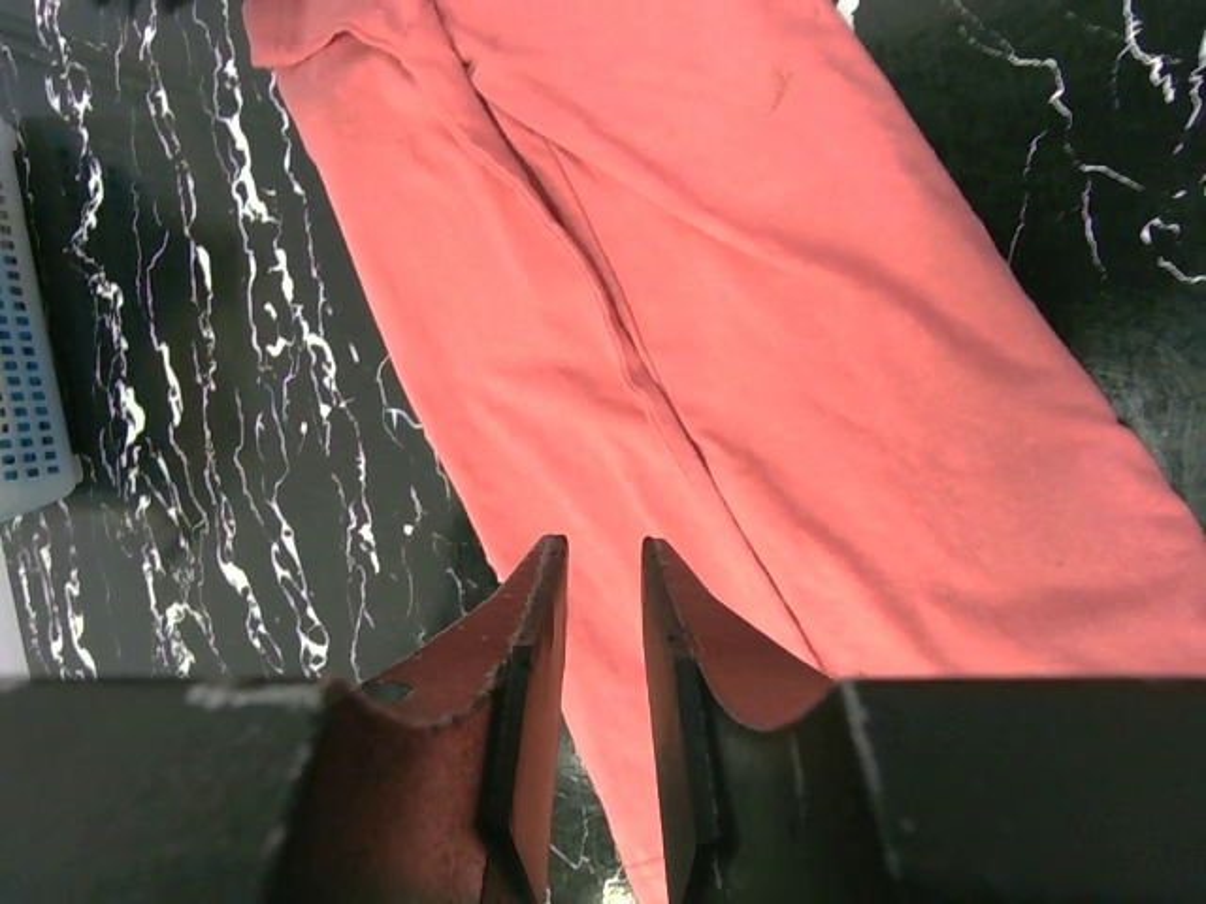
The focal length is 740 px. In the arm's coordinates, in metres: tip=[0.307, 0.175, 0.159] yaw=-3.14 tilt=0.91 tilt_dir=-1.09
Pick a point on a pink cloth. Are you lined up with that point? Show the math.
Pink cloth: at (692, 302)
Where the gripper would land if lowered straight down: (802, 481)
Error right in the image ≈ -0.041 m
Error up in the image ≈ 0.067 m
Image right, in the arm's axes = (cos(yaw), sin(yaw)) = (cos(-3.14), sin(-3.14)) = (-1.000, -0.002)
Image up, in the arm's axes = (-sin(yaw), cos(yaw)) = (0.002, -1.000)
Move = error right · image right + error up · image up = -0.041 · (-1.000, -0.002) + 0.067 · (0.002, -1.000) = (0.041, -0.067) m
New position = tip + move = (0.307, 0.175) + (0.041, -0.067) = (0.348, 0.108) m
Length of the move = √(0.041² + (-0.067)²) = 0.079 m
Lined up (within 0.02 m)? 0.079 ≥ 0.02, so no
